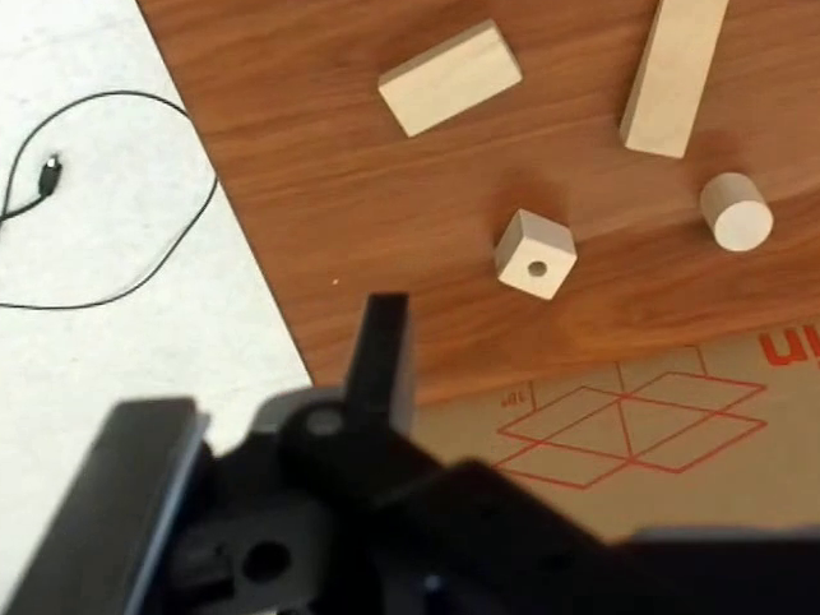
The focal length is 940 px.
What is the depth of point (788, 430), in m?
0.472
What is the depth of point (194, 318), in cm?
141.3
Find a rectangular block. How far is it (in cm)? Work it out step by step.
Position in the image: (661, 111)
Edge pixels: (647, 46), (709, 65)
Span in pixels = √((709 - 647)² + (65 - 46)²) = 65 px
Actual span ≈ 3.1 cm
Distance = focal length · actual span / span in pixels = 940 · 3.1 / 65 = 44.8 cm
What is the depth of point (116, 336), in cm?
142.4
